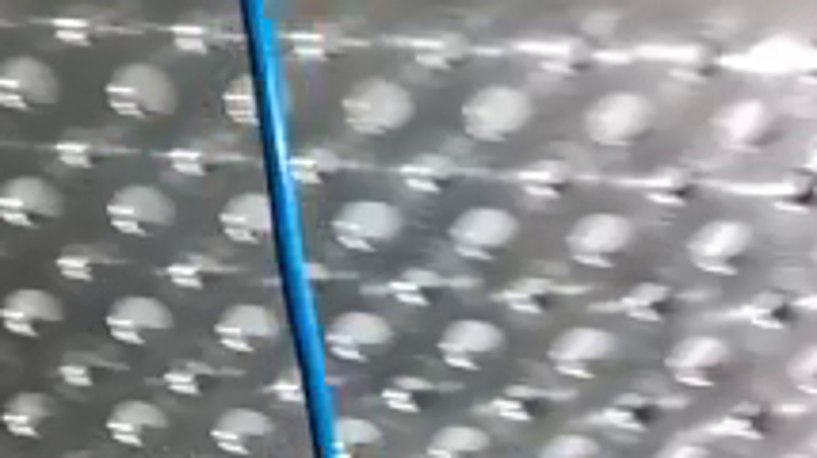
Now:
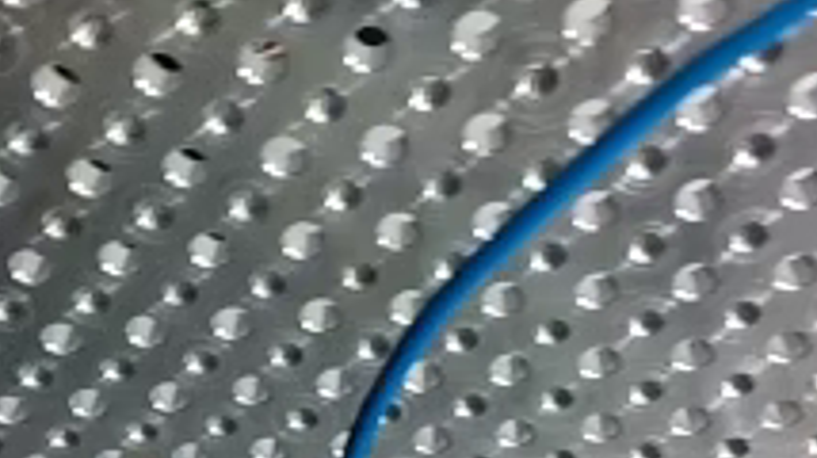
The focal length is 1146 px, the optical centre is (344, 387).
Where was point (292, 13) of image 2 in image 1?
out of view
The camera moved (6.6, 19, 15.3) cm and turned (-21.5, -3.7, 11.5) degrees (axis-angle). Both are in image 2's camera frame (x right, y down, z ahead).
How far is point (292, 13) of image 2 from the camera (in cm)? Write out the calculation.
In image 1: out of view, so can't triangulate
Depth ≈ 20.8 cm
